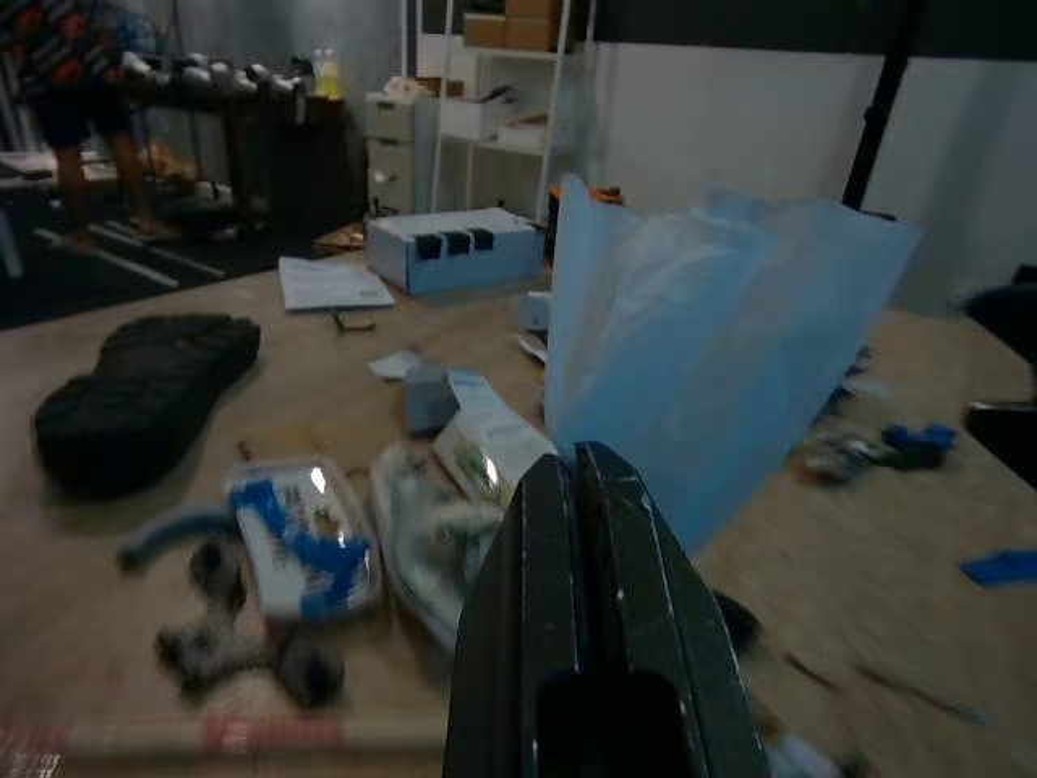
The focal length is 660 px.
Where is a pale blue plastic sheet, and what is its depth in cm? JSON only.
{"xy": [710, 323], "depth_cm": 12.2}
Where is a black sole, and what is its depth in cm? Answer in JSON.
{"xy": [117, 428], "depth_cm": 33.7}
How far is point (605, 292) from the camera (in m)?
0.127
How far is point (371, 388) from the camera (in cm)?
45.5
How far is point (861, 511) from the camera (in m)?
0.369
